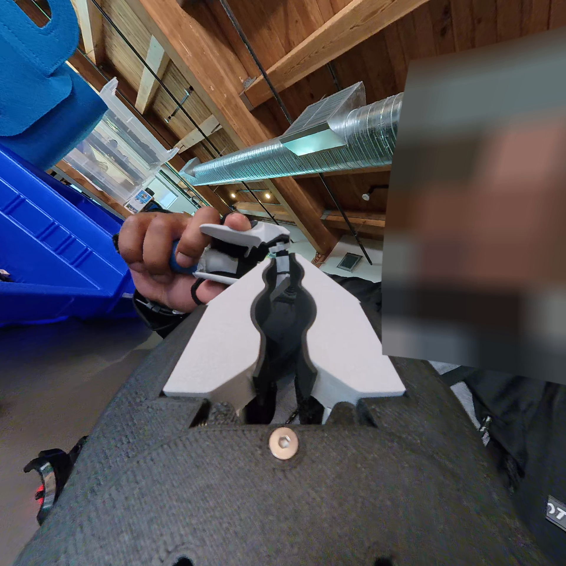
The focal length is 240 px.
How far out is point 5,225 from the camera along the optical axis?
261 mm

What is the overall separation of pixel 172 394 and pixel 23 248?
331mm

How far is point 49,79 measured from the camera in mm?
354

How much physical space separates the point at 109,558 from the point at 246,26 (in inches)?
160.22

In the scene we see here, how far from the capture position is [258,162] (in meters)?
3.183

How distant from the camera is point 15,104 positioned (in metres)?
0.342

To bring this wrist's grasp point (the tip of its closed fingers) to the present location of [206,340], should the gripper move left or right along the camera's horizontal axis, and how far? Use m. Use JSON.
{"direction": "left", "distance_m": 0.026}

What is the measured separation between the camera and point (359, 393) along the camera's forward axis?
0.064 metres

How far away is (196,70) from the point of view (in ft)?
10.028

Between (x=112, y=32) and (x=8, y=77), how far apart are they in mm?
6653

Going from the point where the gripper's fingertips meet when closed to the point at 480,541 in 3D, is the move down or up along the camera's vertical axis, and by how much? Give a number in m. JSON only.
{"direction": "down", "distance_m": 0.058}

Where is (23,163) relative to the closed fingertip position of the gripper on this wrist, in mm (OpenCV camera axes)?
(-395, -166, 209)

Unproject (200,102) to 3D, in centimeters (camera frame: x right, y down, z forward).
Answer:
(-157.6, -344.7, 454.1)

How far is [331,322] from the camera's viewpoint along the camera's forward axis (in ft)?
0.283

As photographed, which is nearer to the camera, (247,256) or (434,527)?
(434,527)

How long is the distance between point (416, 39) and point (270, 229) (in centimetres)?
282.2

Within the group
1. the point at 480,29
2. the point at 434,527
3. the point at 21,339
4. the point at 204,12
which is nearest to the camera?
the point at 434,527

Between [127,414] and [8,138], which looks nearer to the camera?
[127,414]

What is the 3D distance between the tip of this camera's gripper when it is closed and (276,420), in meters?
0.321

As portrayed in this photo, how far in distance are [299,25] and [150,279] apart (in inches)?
133.97

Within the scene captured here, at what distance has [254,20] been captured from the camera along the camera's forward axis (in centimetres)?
264.4

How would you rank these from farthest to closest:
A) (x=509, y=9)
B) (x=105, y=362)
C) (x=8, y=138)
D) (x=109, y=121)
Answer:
1. (x=509, y=9)
2. (x=109, y=121)
3. (x=8, y=138)
4. (x=105, y=362)

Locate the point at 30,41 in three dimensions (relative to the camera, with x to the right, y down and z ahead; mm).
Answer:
(-353, -338, 333)

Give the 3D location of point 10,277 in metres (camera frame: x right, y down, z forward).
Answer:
(-0.295, -0.006, 0.257)

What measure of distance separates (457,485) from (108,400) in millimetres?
261

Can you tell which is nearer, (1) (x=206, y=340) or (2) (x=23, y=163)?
(1) (x=206, y=340)

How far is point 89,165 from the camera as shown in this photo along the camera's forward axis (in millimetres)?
1297
